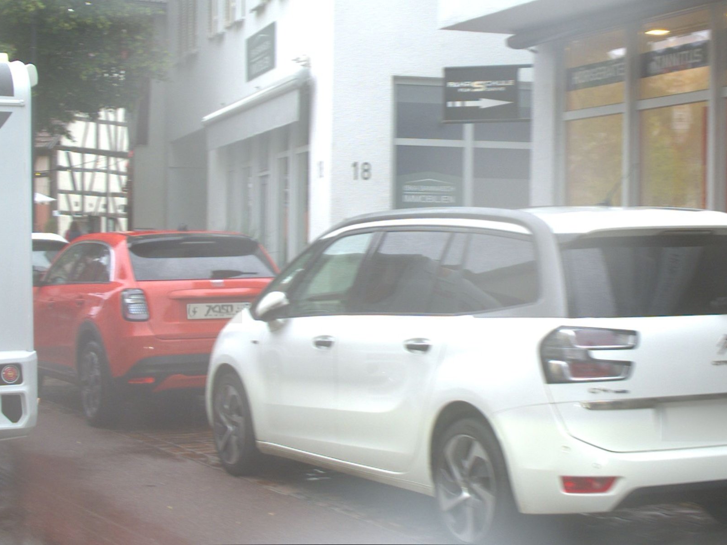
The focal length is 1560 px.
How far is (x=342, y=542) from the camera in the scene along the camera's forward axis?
304 inches

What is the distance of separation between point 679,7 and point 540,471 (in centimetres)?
555

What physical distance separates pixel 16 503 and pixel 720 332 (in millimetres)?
4321

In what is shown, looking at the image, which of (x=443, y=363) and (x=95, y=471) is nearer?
(x=443, y=363)

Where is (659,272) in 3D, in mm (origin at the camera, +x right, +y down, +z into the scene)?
(1309, 1, 6903)

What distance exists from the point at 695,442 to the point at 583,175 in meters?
6.93

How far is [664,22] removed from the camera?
12241 millimetres

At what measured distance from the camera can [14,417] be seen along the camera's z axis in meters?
9.14

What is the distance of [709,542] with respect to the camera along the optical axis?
7.00m

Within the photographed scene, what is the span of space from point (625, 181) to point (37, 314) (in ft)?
20.9

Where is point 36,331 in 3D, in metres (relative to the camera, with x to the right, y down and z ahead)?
(-1.95, 0.35, 9.26)

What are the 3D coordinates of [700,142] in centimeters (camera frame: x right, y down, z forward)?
(292, -111, 1353)

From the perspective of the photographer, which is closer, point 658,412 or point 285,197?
point 658,412

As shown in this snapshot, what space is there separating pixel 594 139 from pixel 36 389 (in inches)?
251

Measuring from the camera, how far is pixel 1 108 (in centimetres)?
914

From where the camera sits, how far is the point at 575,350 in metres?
6.78

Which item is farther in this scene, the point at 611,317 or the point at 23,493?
the point at 23,493

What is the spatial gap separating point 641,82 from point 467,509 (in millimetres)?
6033

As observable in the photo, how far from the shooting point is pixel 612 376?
22.4 ft

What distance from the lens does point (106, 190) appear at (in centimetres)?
5889

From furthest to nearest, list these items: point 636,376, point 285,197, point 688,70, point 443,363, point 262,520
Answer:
1. point 285,197
2. point 688,70
3. point 262,520
4. point 443,363
5. point 636,376

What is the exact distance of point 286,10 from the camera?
66.7 ft

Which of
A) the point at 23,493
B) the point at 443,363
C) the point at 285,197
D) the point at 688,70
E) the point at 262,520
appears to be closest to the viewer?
the point at 443,363
